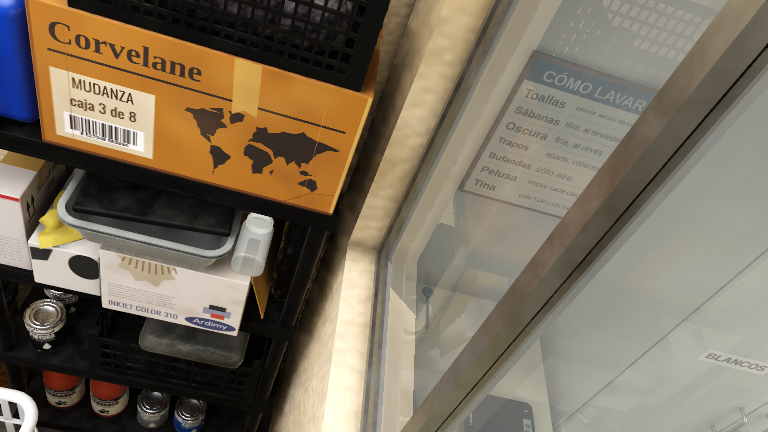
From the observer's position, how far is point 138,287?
143.6 cm

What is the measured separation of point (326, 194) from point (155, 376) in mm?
1010

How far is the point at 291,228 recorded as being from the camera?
60.21 inches

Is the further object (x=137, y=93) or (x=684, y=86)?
(x=137, y=93)

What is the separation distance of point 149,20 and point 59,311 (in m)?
1.18

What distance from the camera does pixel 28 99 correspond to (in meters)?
1.16

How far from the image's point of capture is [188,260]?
1359 mm

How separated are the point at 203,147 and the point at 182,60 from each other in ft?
0.63

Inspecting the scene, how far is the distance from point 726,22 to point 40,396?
241.8 centimetres

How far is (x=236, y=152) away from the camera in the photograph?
1.19 meters

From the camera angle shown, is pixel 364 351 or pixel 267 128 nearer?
pixel 267 128

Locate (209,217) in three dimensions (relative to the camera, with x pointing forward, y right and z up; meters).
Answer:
(1.349, -0.391, -0.003)

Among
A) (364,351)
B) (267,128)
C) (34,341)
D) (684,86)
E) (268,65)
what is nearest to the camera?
(684,86)

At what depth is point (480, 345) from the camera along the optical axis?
2.279 feet

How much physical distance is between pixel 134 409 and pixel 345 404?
1399 millimetres

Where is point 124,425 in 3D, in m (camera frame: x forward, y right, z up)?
(2.186, -0.942, -0.760)

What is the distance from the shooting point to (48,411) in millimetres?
2141

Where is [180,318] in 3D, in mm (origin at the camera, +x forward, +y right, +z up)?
(1519, -513, -259)

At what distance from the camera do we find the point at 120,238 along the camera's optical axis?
4.197 ft

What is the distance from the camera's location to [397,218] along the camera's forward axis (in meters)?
1.36

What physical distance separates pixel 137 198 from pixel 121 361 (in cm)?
79.8

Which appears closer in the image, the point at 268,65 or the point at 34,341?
the point at 268,65

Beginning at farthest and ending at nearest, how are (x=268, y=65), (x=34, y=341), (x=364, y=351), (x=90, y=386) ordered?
(x=90, y=386), (x=34, y=341), (x=364, y=351), (x=268, y=65)
